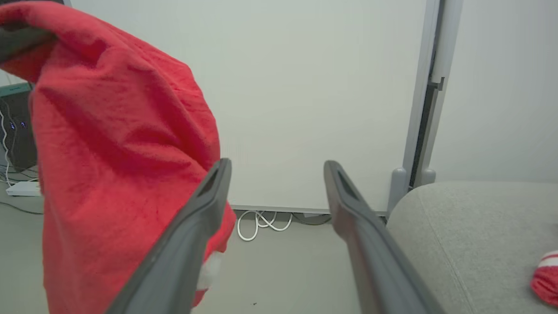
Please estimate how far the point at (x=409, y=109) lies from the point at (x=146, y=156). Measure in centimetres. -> about 65.9 cm
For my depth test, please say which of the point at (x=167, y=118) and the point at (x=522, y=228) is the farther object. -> the point at (x=522, y=228)
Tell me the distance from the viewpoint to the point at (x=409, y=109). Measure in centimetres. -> about 62.1 cm
